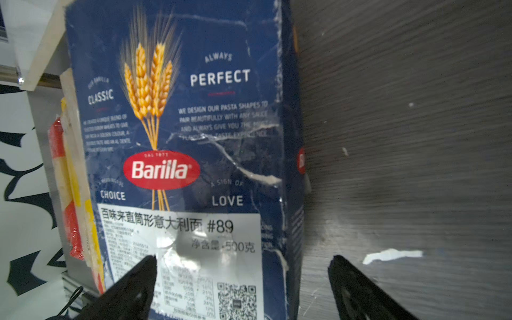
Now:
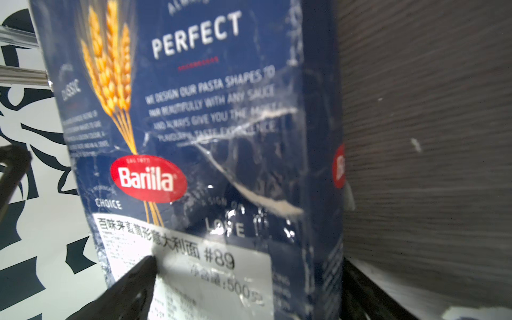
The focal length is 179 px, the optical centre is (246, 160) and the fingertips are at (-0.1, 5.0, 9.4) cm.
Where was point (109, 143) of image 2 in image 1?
[131, 140]
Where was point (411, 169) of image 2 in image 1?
[343, 166]
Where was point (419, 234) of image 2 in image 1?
[348, 208]
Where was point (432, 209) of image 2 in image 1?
[355, 191]
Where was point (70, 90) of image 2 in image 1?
[101, 96]
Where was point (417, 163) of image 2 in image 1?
[346, 162]
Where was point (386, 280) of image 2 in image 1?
[329, 244]
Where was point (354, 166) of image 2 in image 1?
[311, 165]
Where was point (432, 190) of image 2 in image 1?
[354, 179]
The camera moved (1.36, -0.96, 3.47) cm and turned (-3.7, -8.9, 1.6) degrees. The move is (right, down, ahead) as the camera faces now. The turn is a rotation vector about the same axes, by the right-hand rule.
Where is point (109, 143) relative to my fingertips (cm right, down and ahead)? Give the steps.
In image 1: (131, 140)
Lens distortion: small
Without the rotation = (131, 140) rotated by (3.7, 8.9, -1.6) degrees = (166, 133)
Disparity in x = 166 - 109 = 57 px
Pixels from centre = 166 - 246 = -80 px
Depth = (focal length * move right - pixels from centre * move ahead) / disparity = (179 * 1.36 - (-80) * 3.47) / 57 = (243.44 - (-277.6)) / 57 = 521.04 / 57 = 9.1 cm
Right of the camera = (x - centre x) * depth / focal length = (109 - 246) * 9.1 / 179 = -7.0 cm
Down from the camera = (y - centre y) * depth / focal length = (143 - 160) * 9.1 / 179 = -0.9 cm
From the fingertips = (right, down, depth) - fingertips = (-7.0, -0.9, 9.1) - (-0.1, 5.0, 9.4) = (-6.9, -5.9, -0.3) cm
Between the fingers? no
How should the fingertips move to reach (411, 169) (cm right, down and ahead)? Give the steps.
In image 1: (343, 166)
Lens distortion: small
Without the rotation = (343, 166) rotated by (3.7, 8.9, -1.6) degrees = (383, 151)
Disparity in x = 383 - 411 = -28 px
Pixels from centre = 383 - 246 = 137 px
Depth = (focal length * move right - pixels from centre * move ahead) / disparity = (179 * 1.36 - 137 * 3.47) / (-28) = (243.44 - 475.39) / (-28) = -231.95 / (-28) = 8.3 cm
Right of the camera = (x - centre x) * depth / focal length = (411 - 246) * 8.3 / 179 = 7.7 cm
Down from the camera = (y - centre y) * depth / focal length = (169 - 160) * 8.3 / 179 = 0.4 cm
From the fingertips = (right, down, depth) - fingertips = (7.7, 0.4, 8.3) - (-0.1, 5.0, 9.4) = (7.8, -4.6, -1.1) cm
Between the fingers? no
